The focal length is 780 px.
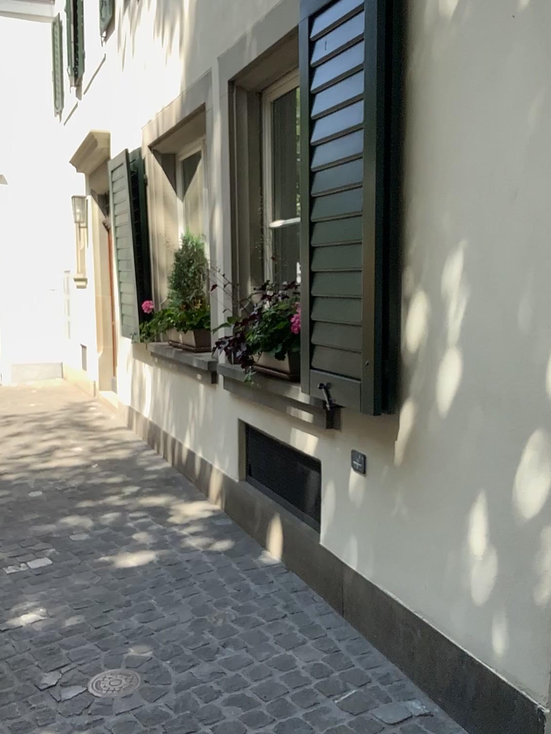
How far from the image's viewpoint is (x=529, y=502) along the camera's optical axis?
2076 millimetres

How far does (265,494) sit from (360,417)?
137cm

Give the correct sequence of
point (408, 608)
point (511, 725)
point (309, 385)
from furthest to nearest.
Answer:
point (309, 385) > point (408, 608) > point (511, 725)

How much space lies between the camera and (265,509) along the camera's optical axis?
162 inches

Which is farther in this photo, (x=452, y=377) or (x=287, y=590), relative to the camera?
(x=287, y=590)

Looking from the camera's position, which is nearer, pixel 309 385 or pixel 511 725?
pixel 511 725

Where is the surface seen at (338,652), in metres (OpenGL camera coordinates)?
(0.23, -1.04, -2.87)

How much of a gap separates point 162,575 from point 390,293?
1.83 metres

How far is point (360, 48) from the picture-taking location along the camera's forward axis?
266cm

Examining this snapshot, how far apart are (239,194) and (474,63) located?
2246 millimetres

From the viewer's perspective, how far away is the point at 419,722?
2.41 metres

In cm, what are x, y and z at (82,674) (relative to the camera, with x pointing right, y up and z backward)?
(-69, -109, -279)

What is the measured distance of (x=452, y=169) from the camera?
2.34 meters

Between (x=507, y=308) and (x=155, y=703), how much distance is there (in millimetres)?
1692

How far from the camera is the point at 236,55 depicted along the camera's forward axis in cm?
403

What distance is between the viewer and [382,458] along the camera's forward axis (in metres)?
2.81

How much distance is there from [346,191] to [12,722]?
2.10 m

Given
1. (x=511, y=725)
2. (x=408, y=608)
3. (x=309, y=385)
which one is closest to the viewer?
(x=511, y=725)

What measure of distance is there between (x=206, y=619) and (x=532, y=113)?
2.26 meters

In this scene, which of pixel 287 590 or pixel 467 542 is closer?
pixel 467 542

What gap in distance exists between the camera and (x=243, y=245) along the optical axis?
438 centimetres

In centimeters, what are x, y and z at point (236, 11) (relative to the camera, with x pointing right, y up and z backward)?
(-20, 182, -400)

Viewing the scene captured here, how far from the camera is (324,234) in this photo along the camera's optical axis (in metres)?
2.89
